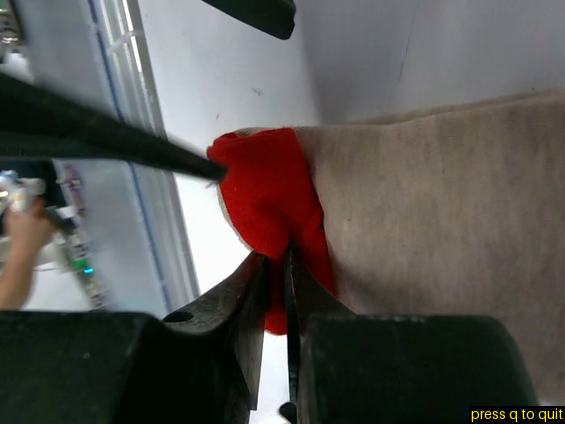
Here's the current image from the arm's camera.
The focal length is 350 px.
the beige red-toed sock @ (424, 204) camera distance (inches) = 4
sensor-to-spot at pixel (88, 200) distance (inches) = 21
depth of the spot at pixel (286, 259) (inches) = 5
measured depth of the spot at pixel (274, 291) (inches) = 5
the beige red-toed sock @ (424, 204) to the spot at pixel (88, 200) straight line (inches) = 21
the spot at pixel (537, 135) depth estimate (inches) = 3
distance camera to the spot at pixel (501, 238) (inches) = 4
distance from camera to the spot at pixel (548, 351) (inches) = 4
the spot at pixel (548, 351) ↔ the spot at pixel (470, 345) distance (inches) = 3
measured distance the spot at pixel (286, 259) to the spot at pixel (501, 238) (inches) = 3
